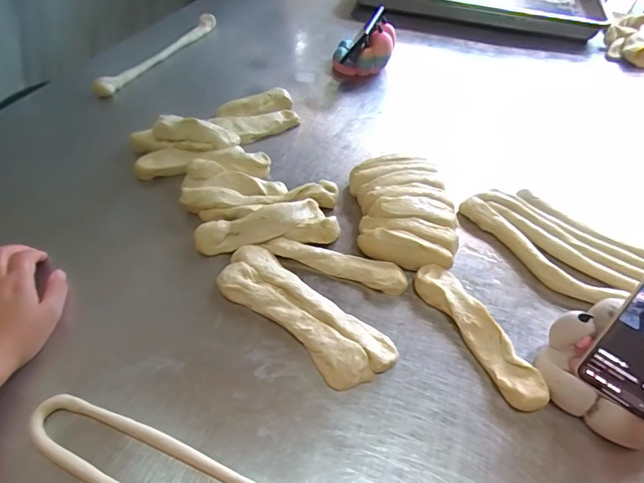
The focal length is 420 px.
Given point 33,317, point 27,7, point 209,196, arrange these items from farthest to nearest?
point 27,7, point 209,196, point 33,317

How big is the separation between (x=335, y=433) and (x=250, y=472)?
7.9 centimetres

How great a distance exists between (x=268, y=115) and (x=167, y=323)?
36.7 centimetres

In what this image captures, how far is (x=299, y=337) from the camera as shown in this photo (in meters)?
0.423

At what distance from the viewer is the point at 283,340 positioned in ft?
1.397

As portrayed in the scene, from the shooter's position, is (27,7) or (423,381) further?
(27,7)

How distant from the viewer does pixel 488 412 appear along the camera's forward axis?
1.285 feet

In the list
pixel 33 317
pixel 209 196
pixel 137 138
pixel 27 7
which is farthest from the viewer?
pixel 27 7

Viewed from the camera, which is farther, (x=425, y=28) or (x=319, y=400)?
(x=425, y=28)

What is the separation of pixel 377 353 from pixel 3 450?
0.334m

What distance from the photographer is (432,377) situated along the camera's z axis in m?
0.411

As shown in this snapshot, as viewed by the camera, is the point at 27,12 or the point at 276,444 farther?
the point at 27,12

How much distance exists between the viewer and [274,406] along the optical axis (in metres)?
0.384

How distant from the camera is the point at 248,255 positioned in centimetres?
47.0

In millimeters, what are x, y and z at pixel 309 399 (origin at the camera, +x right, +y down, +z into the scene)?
(-12, 146, 390)

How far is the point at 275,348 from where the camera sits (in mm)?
420

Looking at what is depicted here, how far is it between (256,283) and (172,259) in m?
0.108

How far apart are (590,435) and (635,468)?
3.7 centimetres

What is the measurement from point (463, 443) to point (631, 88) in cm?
84.2

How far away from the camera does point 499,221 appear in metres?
0.536

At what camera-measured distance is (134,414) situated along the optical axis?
0.375 metres

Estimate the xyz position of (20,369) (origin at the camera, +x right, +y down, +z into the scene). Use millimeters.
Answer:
(-279, 119, 384)

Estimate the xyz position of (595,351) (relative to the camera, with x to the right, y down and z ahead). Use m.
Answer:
(0.245, 0.099, 0.384)
